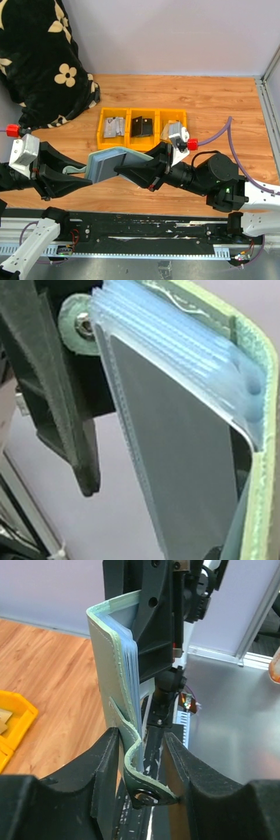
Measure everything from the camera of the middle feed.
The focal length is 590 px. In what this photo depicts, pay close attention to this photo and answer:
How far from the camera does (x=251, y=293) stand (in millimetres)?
645

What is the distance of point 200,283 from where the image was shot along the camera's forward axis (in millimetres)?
650

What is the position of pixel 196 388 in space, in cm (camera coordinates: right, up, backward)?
(1.2, 0.7, -12.8)

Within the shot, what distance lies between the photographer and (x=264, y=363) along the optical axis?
0.113 m

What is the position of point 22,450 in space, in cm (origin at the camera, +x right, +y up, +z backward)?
(-13.2, -3.7, -74.7)

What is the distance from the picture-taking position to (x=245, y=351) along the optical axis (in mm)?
119

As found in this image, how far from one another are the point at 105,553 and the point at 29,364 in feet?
1.970

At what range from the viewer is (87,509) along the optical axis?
0.764m

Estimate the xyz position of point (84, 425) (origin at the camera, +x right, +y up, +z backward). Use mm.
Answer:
(-17, -2, -202)

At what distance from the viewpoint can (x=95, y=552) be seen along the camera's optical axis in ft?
2.578

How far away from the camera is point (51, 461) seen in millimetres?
746

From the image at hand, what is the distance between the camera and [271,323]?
654mm

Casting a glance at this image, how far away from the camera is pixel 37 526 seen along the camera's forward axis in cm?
76.0

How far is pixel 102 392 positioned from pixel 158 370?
99mm

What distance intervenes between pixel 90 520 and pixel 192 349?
660mm
